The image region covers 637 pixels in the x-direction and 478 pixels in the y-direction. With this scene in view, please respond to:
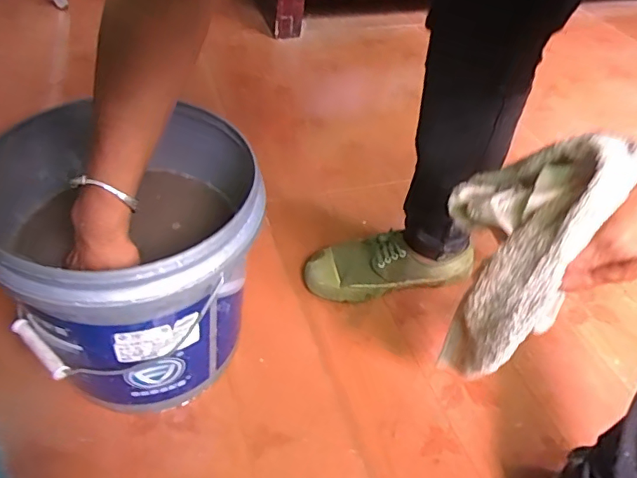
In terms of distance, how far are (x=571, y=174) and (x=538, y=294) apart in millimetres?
82

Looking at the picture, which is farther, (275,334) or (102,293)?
(275,334)

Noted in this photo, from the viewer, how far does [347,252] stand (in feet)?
2.361

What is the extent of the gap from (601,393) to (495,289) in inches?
17.07

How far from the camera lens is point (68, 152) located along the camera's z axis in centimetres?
53.4

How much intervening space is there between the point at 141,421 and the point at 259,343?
0.170m

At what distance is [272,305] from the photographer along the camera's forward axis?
0.737m

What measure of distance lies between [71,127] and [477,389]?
575mm

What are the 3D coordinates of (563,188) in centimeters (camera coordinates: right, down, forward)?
(15.9, -3.3, 34.2)

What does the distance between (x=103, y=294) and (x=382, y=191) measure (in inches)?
24.74

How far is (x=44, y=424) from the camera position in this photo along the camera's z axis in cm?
51.8

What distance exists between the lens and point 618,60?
139.2 centimetres

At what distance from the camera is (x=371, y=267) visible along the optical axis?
0.701 meters

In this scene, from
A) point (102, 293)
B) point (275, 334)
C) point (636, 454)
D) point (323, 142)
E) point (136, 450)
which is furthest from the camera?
point (323, 142)

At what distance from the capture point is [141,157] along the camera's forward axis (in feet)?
1.353

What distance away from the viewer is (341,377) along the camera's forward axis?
0.635 meters

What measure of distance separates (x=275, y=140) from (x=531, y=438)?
805mm

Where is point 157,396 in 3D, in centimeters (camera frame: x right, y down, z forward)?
(-17.6, 17.1, 53.4)

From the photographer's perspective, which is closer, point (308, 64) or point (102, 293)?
point (102, 293)

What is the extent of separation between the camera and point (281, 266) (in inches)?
30.84

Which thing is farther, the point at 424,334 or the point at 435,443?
the point at 424,334

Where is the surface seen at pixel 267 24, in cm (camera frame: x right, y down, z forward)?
(-13.4, -56.3, 131.3)

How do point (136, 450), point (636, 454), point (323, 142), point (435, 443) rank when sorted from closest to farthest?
point (636, 454)
point (136, 450)
point (435, 443)
point (323, 142)
